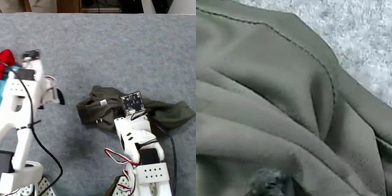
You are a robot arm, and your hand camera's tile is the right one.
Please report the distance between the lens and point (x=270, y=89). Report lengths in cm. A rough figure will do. Depth: 14 centimetres.
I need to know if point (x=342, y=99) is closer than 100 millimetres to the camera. No.
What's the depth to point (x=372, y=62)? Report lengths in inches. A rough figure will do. That's 7 inches.
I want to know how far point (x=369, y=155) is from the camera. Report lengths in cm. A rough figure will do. Around 15 centimetres.
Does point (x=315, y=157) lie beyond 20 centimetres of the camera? No.
